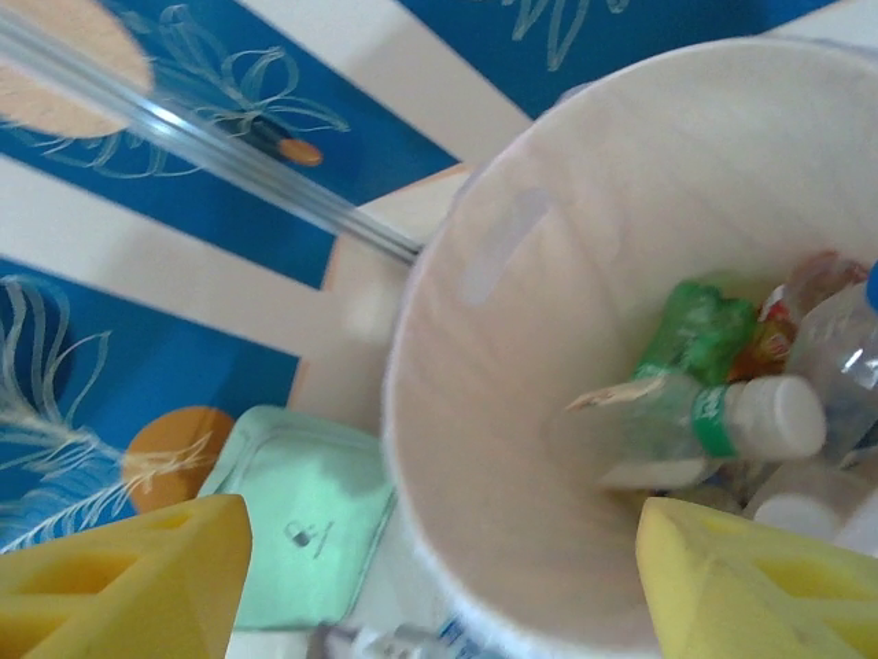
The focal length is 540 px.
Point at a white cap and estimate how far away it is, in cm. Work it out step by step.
Location: (775, 418)
Opposite edges: (771, 376), (780, 459)
Apparent size = sqrt((780 - 771)^2 + (459 - 376)^2) = 83 px
True size ≈ 4.0 cm
Depth = focal length * true size / apparent size = 540 * 4.0 / 83 = 26.0 cm
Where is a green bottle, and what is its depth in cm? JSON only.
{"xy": [705, 328], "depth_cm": 38.1}
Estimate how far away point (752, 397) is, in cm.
26.4
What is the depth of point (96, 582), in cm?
7.2
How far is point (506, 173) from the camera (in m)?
0.321
